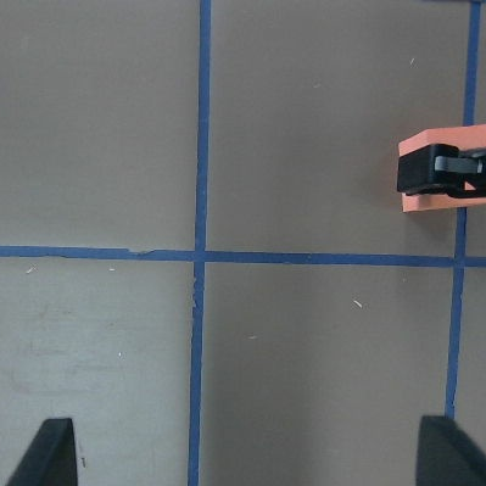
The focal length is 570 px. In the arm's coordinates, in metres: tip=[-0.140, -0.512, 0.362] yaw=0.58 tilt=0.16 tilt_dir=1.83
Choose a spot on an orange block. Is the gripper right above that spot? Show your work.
Orange block: at (464, 137)
Where the gripper would land: (206, 312)
Error right in the image ≈ 0.206 m
Error up in the image ≈ 0.143 m
Image right, in the arm's axes = (cos(yaw), sin(yaw)) = (cos(0.58), sin(0.58)) = (0.836, 0.548)
Image up, in the arm's axes = (-sin(yaw), cos(yaw)) = (-0.548, 0.836)
Move = error right × image right + error up × image up = 0.206 × (0.836, 0.548) + 0.143 × (-0.548, 0.836) = (0.094, 0.232) m
New position = tip + move = (-0.140, -0.512) + (0.094, 0.232) = (-0.046, -0.280) m
Length of the move = √(0.094² + 0.232²) = 0.250 m
Lined up (within 0.02 m)? 0.250 ≥ 0.02, so no
